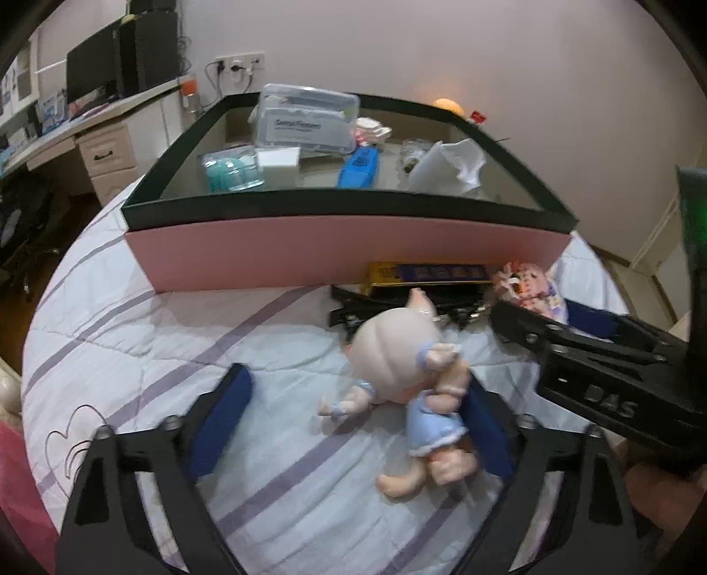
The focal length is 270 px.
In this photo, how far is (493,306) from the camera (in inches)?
5.36

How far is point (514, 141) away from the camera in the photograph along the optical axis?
1.097 meters

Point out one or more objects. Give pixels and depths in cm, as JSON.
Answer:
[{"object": "black hair clip", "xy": [353, 310], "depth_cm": 13.4}, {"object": "light blue dress", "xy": [433, 429], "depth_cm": 8.5}]

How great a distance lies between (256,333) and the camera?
0.410ft

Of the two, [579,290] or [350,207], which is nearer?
[350,207]

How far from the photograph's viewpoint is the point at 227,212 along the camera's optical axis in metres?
0.105

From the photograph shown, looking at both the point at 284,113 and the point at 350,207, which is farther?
the point at 284,113

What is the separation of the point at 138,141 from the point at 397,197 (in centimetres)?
108.3

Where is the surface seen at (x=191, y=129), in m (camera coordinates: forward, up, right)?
(0.159, 0.126, -0.121)

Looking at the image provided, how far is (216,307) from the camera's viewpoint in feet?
0.429

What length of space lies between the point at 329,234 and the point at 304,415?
0.080 m

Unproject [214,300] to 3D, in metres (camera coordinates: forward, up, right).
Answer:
(0.133, -0.005, -0.070)

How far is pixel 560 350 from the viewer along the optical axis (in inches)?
3.07

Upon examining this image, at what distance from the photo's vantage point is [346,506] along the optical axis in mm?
82

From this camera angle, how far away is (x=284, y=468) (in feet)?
0.291

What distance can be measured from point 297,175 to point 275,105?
2.76 inches

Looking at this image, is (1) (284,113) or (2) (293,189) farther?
(1) (284,113)

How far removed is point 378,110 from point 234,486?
357 millimetres
